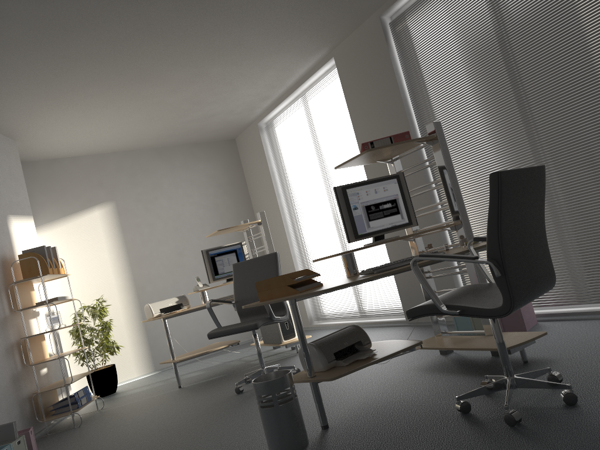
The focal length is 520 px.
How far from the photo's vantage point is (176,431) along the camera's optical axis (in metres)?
3.54

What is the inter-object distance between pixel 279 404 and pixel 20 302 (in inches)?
127

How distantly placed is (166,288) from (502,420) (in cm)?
546

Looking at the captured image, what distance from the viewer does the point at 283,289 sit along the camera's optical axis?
2893 mm

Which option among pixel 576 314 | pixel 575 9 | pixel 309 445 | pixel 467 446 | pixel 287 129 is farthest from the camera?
pixel 287 129

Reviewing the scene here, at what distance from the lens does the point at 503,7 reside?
3.84m

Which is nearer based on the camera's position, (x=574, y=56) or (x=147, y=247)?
(x=574, y=56)

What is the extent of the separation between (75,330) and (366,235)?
4.05 m

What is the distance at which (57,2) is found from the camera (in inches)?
137

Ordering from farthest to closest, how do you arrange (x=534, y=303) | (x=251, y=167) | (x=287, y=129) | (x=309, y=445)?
(x=251, y=167), (x=287, y=129), (x=534, y=303), (x=309, y=445)

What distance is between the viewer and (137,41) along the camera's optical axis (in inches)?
168

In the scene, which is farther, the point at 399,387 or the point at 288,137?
the point at 288,137

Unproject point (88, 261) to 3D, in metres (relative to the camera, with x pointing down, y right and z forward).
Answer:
(0.47, -2.69, 6.61)

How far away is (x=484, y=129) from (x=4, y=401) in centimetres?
449

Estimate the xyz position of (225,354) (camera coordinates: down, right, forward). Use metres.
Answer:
(1.68, -0.96, 6.74)

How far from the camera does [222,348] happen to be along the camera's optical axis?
5328 mm

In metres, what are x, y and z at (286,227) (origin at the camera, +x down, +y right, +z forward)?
(0.04, -0.18, 7.16)

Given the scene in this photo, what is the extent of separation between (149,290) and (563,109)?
17.5ft

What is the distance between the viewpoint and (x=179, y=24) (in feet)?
13.7

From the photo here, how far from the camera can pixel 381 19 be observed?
15.9 feet

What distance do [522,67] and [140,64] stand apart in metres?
3.21

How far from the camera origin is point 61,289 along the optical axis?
6.40 metres

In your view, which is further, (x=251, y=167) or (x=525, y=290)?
(x=251, y=167)
